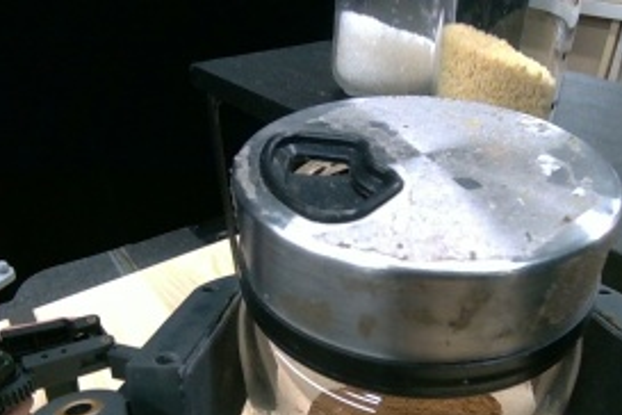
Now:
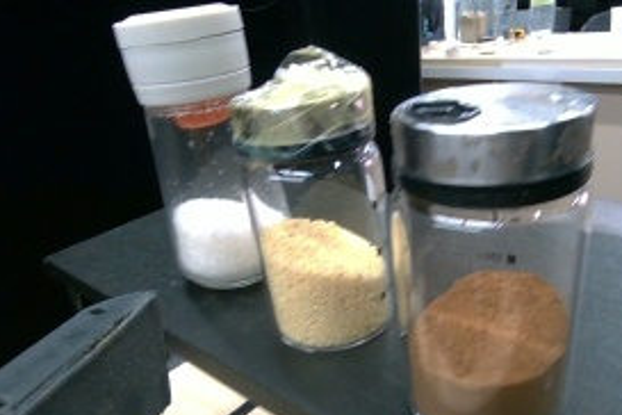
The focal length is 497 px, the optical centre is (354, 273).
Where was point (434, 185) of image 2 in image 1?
moved
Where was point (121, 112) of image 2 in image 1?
out of view
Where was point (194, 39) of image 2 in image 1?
out of view
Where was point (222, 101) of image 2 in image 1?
out of view
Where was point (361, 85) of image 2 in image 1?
out of view
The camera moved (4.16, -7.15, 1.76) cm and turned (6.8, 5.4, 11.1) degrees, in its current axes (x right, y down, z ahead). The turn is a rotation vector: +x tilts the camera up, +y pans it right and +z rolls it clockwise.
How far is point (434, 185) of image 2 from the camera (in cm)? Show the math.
In image 1: it moved, so can't triangulate
Estimated depth ≈ 12.9 cm
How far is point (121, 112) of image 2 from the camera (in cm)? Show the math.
In image 1: out of view, so can't triangulate
Estimated depth ≈ 93.4 cm
